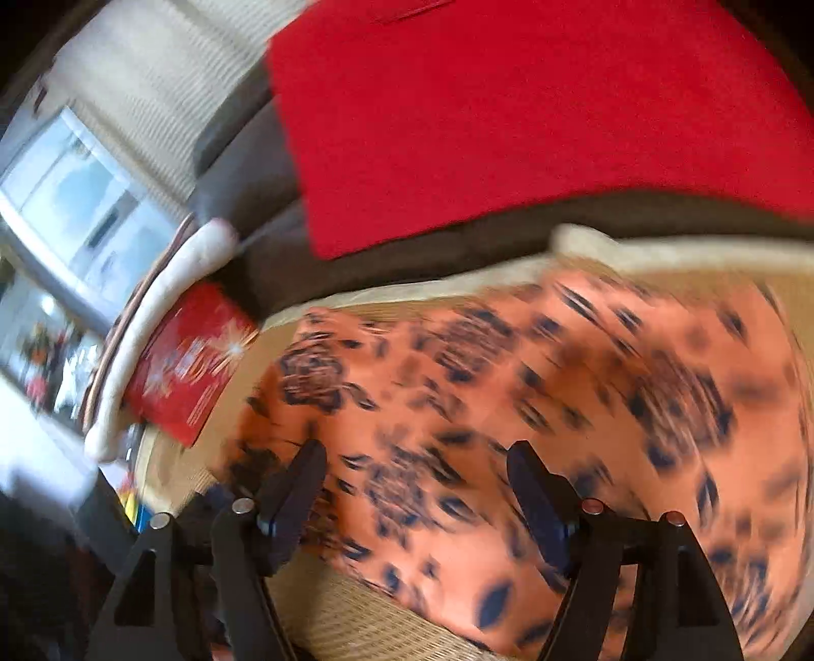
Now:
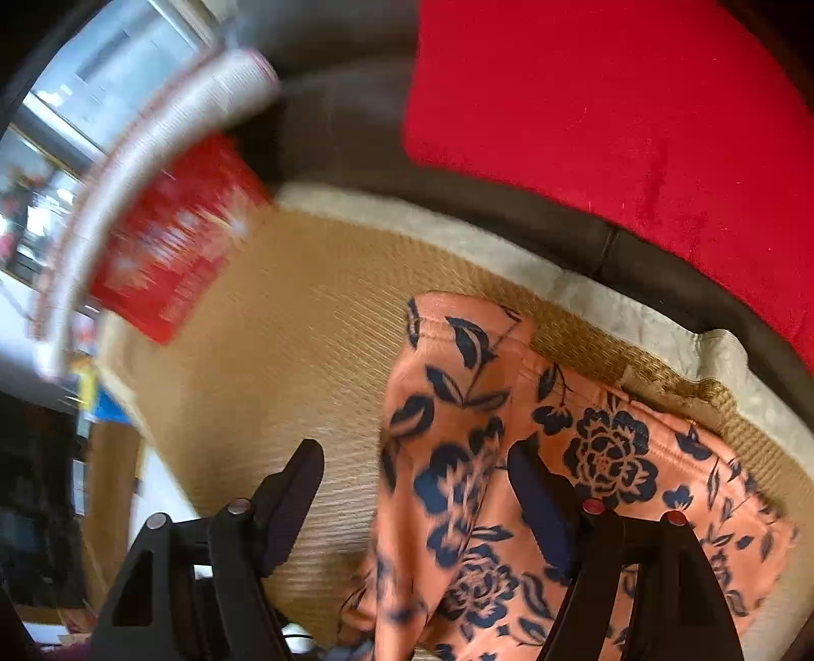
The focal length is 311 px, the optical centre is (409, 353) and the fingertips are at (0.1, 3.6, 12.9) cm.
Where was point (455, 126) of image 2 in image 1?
[335, 225]
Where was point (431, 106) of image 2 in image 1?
[320, 219]
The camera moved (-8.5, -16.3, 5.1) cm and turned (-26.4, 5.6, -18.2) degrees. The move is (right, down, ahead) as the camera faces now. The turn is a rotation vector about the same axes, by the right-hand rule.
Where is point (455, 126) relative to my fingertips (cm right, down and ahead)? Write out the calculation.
Same point in image 1: (335, 225)
Lens distortion: too large to triangulate
Depth ≈ 20.6 cm
Right of the camera ≈ 3.8 cm
Down from the camera ≈ -18.8 cm
From the fingertips = (right, down, depth) - fingertips = (3.8, -18.8, 20.6) - (0.1, 3.6, 12.9) = (3.7, -22.4, 7.7) cm
Between the fingers? no
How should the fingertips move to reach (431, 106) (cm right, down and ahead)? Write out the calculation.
Same point in image 1: (320, 219)
Lens distortion: too large to triangulate
Depth ≈ 20.2 cm
Right of the camera ≈ 1.9 cm
Down from the camera ≈ -21.0 cm
From the fingertips = (right, down, depth) - fingertips = (1.9, -21.0, 20.2) - (0.1, 3.6, 12.9) = (1.8, -24.6, 7.3) cm
Between the fingers? no
